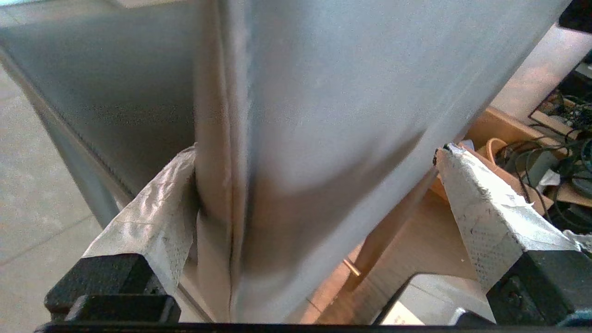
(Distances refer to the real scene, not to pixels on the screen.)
The point at (25,109) and the point at (70,252) sit about 60.6 centimetres from each other.
The point at (70,252) appears at a camera distance of 71.6 centimetres.
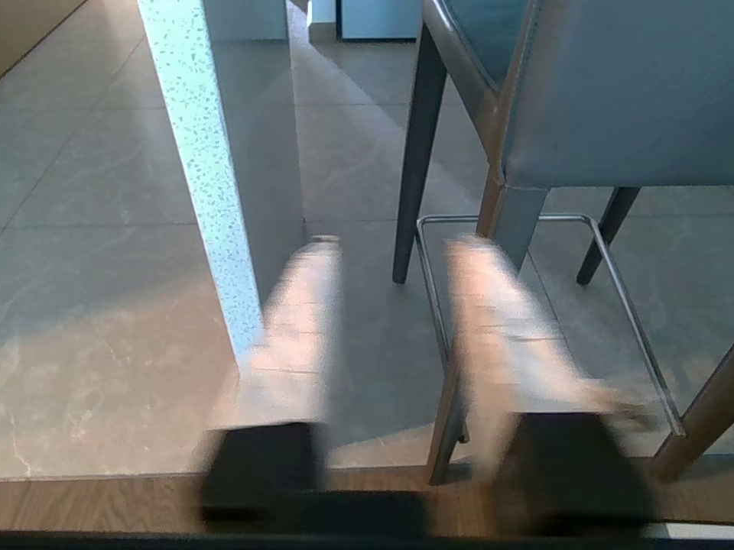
The point at (363,144) and the point at (16,368) sit about 99.1 centimetres from each other.
The point at (444,160) appears at a camera distance of 136.6 centimetres.
